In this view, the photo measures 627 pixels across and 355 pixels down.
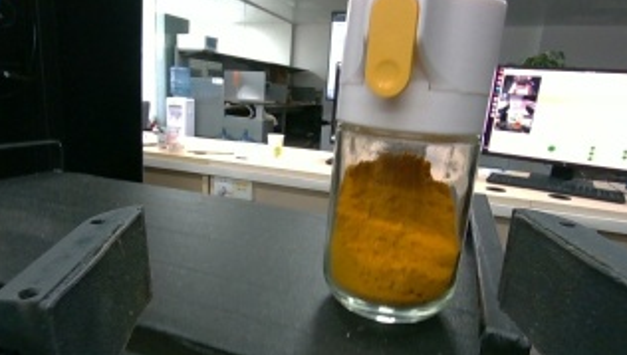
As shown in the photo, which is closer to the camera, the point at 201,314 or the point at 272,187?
the point at 201,314

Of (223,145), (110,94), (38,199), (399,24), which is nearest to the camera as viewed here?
(399,24)

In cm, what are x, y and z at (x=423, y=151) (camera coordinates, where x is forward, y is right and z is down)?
(16.2, 4.0, -0.9)

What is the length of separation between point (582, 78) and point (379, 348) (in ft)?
6.246

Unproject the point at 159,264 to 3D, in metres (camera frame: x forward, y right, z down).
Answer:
(0.214, -0.079, 0.045)

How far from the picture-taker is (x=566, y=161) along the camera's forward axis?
176.9 centimetres

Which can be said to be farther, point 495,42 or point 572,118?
point 572,118

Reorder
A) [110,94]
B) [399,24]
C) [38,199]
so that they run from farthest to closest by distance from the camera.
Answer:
1. [110,94]
2. [38,199]
3. [399,24]

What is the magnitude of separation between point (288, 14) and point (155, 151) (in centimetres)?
498.5

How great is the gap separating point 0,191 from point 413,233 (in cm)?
32.0

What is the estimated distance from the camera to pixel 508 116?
72.01 inches

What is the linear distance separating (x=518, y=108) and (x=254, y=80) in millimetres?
3284

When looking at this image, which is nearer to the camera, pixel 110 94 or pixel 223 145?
pixel 110 94

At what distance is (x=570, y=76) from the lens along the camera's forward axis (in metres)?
1.736

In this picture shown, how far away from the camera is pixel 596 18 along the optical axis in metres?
5.224

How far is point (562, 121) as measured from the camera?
5.778 ft

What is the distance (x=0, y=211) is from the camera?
273 mm

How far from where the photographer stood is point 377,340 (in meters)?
0.161

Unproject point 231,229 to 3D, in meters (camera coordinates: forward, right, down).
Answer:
(0.282, -0.055, 0.034)

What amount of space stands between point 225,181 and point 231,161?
81mm

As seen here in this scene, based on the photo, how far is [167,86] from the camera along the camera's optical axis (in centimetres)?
474.2

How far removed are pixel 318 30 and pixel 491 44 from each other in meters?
6.416

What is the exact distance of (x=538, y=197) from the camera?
4.740 feet
